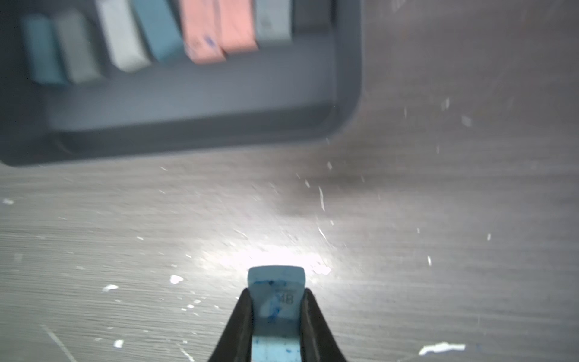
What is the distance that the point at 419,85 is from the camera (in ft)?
0.457

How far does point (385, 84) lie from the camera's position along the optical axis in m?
0.142

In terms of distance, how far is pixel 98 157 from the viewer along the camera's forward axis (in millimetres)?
187

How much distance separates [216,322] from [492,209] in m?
0.242

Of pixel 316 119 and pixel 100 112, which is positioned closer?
pixel 316 119

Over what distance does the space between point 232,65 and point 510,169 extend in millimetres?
208

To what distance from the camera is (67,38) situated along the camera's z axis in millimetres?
170

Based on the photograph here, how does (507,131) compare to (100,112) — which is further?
(100,112)

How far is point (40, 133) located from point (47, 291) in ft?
0.553

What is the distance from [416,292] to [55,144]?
0.333 meters

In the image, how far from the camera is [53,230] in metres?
0.211

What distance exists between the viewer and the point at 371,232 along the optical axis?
159 mm

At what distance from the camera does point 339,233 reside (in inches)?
6.43

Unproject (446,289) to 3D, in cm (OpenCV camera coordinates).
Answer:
(12.8, 7.7, 15.6)

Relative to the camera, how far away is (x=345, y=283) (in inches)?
6.62

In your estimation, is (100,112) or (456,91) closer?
(456,91)

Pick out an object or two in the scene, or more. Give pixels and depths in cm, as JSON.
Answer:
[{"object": "flecked grey table", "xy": [438, 204], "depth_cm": 14.8}, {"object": "storage box", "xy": [188, 137], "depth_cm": 16.9}]

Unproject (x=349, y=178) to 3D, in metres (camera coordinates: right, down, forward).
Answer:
(0.054, -0.003, 0.156)
